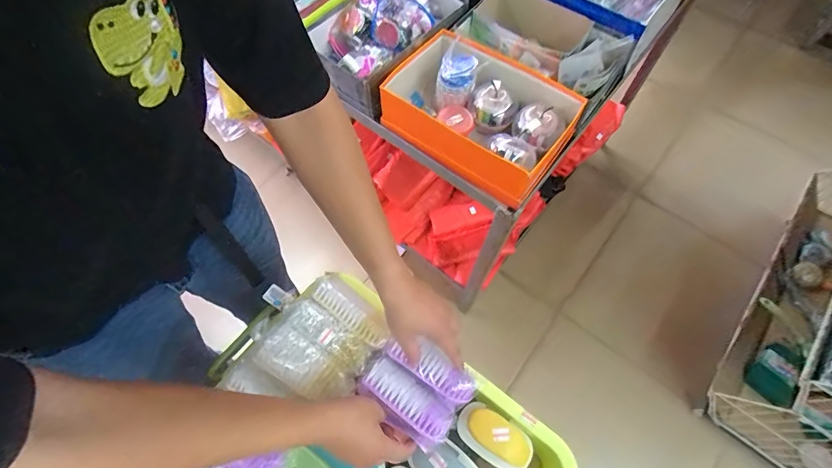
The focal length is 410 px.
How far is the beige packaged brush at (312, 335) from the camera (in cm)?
60.5
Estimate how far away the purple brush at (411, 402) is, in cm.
57.6
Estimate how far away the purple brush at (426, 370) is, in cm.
58.9
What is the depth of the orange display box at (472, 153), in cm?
77.5
